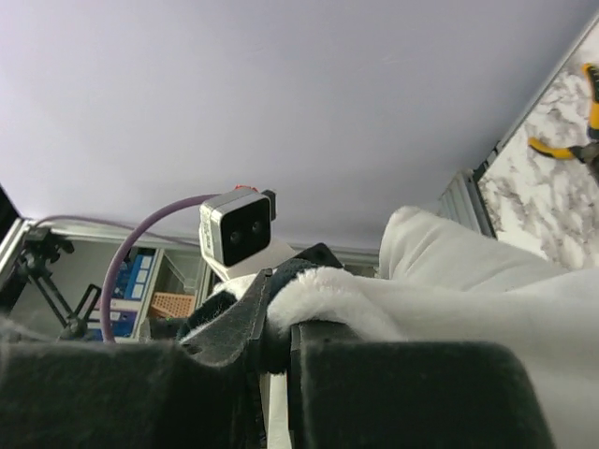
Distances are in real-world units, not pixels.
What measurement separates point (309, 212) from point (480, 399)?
2.550 feet

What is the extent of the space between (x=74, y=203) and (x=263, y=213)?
0.74m

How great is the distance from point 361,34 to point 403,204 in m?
0.39

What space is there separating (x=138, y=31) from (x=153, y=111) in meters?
0.13

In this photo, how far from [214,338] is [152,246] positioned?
2.830ft

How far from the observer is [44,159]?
69.7 centimetres

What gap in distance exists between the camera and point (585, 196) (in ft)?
1.36

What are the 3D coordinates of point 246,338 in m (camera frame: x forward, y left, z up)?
(0.078, 0.012, -0.024)

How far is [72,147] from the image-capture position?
2.200 ft

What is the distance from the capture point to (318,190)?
0.75 m

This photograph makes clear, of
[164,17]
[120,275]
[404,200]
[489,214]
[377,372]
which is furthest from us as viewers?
[120,275]

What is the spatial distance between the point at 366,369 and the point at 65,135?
0.77 meters

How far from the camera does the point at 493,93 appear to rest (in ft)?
1.83

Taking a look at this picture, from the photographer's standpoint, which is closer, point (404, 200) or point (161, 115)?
point (161, 115)

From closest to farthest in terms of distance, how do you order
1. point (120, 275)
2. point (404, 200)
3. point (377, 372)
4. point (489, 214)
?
1. point (377, 372)
2. point (489, 214)
3. point (404, 200)
4. point (120, 275)

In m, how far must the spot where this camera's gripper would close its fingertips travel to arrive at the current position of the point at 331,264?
0.10

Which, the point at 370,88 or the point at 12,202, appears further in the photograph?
the point at 12,202

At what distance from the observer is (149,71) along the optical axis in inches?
21.35

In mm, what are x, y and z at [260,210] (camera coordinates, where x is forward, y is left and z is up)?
(238, 27, 11)

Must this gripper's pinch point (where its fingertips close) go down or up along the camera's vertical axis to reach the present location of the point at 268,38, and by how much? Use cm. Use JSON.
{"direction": "up", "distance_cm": 27.7}

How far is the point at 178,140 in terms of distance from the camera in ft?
2.13

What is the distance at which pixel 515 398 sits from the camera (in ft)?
0.10

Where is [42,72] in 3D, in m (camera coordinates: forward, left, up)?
(0.550, 0.394, 0.235)

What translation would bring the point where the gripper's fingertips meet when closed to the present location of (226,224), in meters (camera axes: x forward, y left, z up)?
(0.073, 0.040, 0.021)

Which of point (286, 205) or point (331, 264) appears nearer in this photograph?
point (331, 264)

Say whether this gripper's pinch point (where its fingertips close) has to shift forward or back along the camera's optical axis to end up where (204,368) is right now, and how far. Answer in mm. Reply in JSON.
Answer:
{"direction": "back", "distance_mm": 107}

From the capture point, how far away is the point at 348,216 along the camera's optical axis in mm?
817
